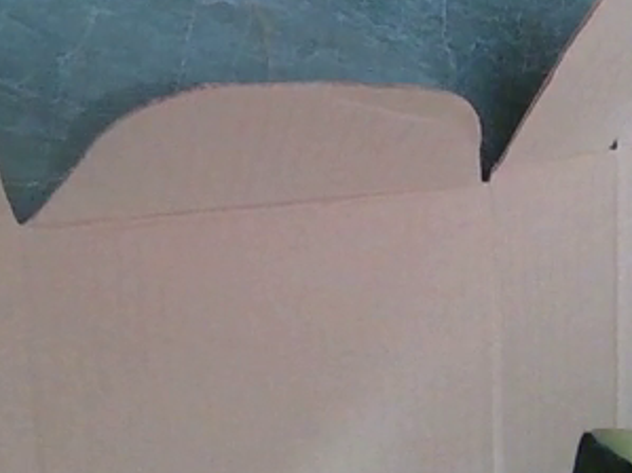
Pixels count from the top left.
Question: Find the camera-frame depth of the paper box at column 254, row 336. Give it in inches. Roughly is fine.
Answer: I'd estimate 7 in.

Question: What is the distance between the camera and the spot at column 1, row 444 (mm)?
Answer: 164 mm from the camera.

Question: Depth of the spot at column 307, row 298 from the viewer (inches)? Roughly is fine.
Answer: The spot at column 307, row 298 sits about 7 in away.

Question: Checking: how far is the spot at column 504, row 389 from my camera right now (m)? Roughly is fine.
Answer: Around 0.21 m.

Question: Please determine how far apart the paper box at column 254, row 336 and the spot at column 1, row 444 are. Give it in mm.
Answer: Approximately 56 mm.

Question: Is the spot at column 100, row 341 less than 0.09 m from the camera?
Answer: No

